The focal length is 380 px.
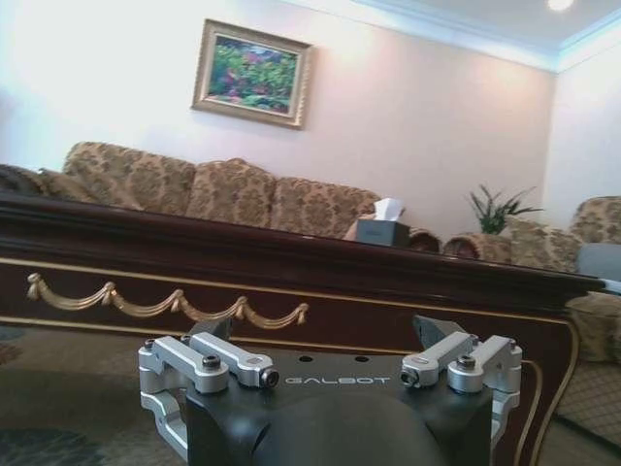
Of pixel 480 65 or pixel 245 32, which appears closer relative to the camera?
pixel 245 32

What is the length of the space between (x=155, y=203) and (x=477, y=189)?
245.9 cm

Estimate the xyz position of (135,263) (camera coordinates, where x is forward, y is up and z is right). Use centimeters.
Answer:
(61.2, -4.7, -27.6)

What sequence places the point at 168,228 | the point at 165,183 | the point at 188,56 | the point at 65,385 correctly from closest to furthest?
1. the point at 168,228
2. the point at 65,385
3. the point at 165,183
4. the point at 188,56

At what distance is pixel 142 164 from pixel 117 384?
1.543 m

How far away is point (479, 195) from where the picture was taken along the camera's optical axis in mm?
3109

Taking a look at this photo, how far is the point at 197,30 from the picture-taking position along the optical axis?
266.9 cm

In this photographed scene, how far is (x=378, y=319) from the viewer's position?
0.699 metres

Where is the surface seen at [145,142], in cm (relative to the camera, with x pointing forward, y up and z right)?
(259.2, 63.6, -110.4)

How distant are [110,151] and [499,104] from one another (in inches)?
118.17

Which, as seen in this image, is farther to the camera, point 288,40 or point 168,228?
point 288,40

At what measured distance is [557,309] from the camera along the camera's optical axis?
78.6 cm

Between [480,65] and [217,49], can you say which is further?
[480,65]

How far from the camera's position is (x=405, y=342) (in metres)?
0.713

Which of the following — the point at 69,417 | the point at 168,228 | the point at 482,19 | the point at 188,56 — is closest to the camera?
the point at 168,228

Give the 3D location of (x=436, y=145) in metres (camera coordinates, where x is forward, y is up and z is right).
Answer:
(3.031, 0.719, 1.042)

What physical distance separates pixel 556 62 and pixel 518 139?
0.799m

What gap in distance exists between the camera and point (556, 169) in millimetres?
3146

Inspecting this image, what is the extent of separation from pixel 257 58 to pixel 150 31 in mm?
748

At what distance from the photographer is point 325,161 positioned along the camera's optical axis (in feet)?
9.343

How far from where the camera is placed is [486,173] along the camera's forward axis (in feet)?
10.223

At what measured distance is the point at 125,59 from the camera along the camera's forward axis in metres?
2.571

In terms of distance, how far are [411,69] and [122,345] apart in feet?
9.171
